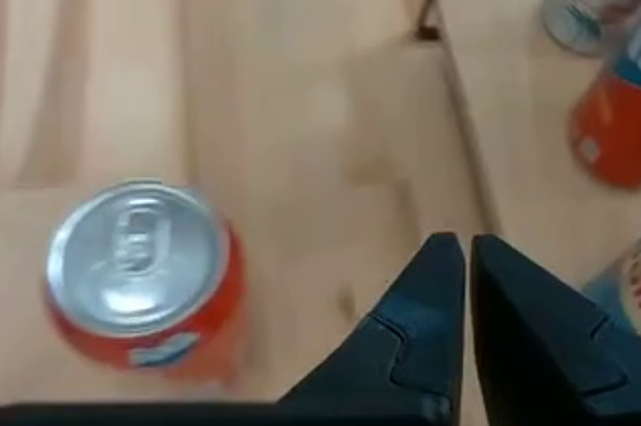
Quick one: is the red can under 8.5 cm wide?
Answer: Yes.
What's the distance to the red can from the camera position? [centimeters] Just the number.
Answer: 20.7
